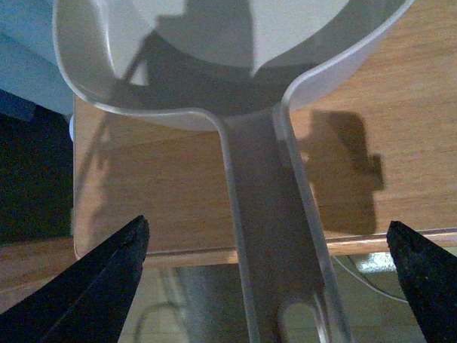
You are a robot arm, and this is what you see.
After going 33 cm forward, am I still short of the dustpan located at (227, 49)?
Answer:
No
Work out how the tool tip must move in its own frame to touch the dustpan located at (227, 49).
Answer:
1.8 cm to the left, then 3.5 cm up, then 14.3 cm forward
